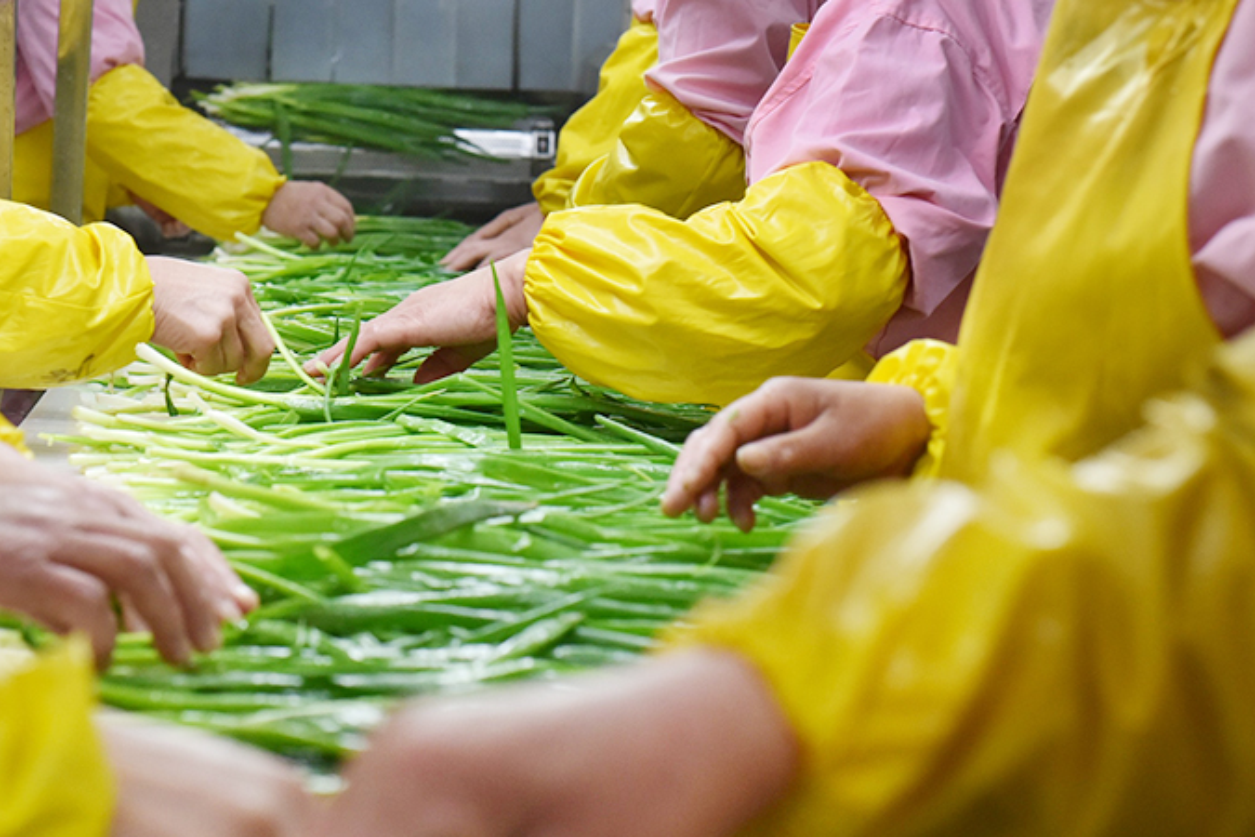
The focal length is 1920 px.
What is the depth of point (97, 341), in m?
1.427
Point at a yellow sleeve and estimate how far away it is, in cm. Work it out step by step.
Location: (716, 287)
Edge pixels: (532, 315), (904, 263)
Apparent size = sqrt((904 - 532)^2 + (315 - 263)^2) = 376 px
True size: about 26.0 cm
Distance from the camera = focal length * true size / apparent size = 1920 * 26.0 / 376 = 132.8 cm
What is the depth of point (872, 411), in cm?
100.1
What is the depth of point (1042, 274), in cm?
89.0
